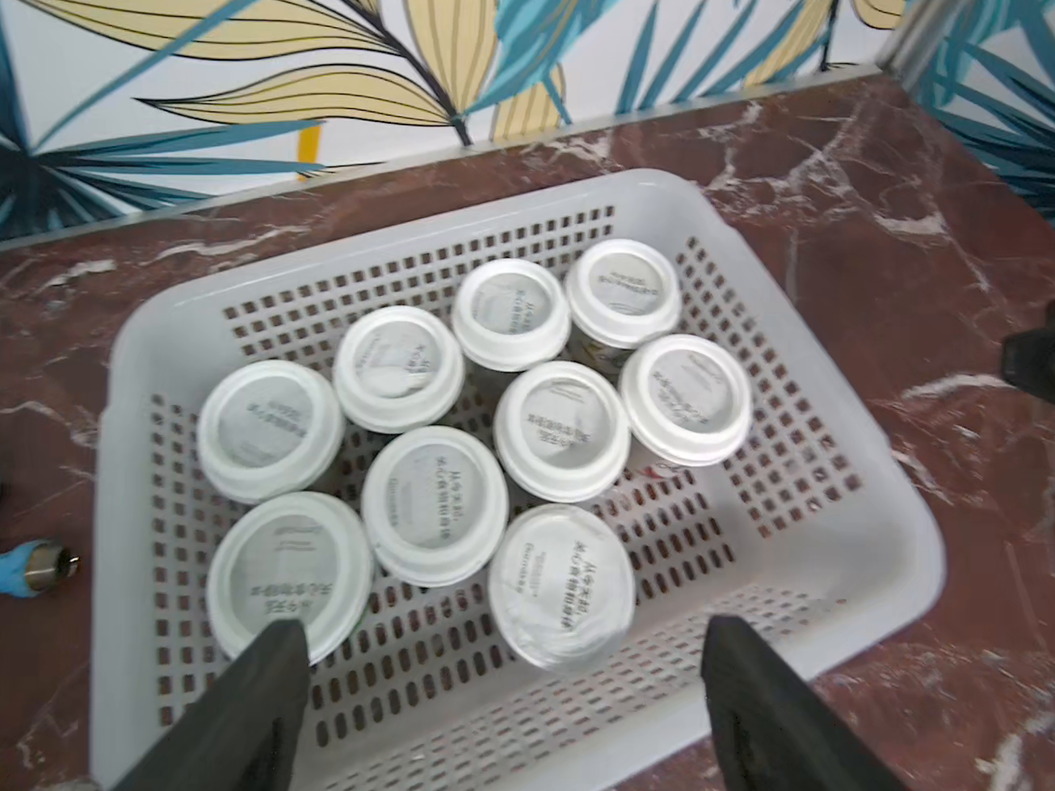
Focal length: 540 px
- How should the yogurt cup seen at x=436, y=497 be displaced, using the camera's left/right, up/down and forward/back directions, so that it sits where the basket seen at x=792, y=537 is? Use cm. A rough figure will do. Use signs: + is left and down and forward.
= -20, +3, +3
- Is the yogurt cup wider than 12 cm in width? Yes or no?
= No
